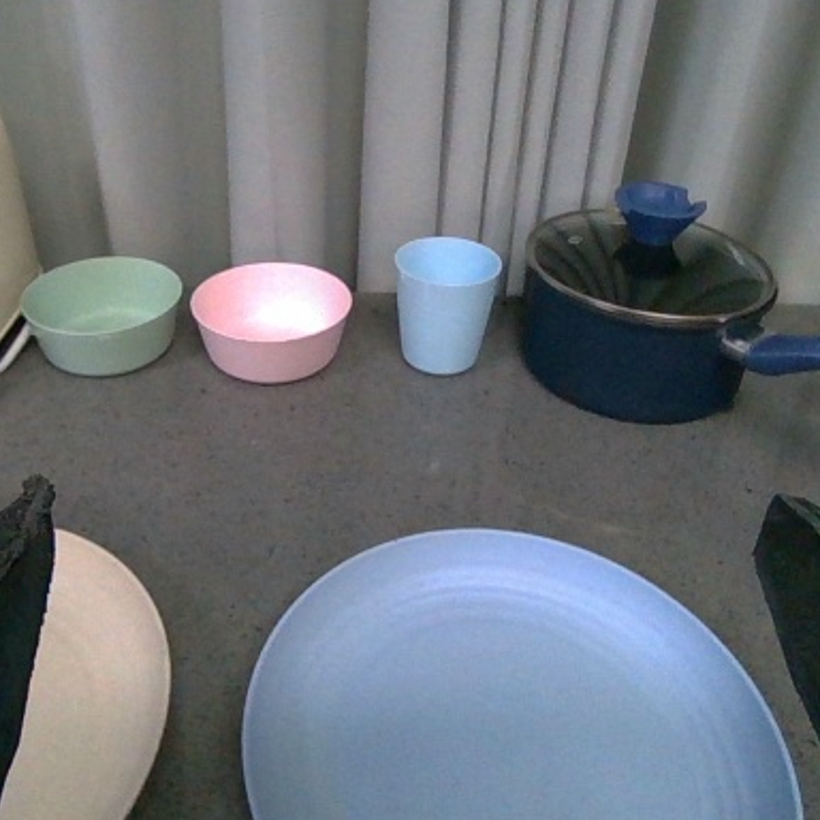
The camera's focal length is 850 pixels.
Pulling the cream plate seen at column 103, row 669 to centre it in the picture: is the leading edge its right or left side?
Right.
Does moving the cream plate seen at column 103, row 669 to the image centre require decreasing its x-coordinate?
No.
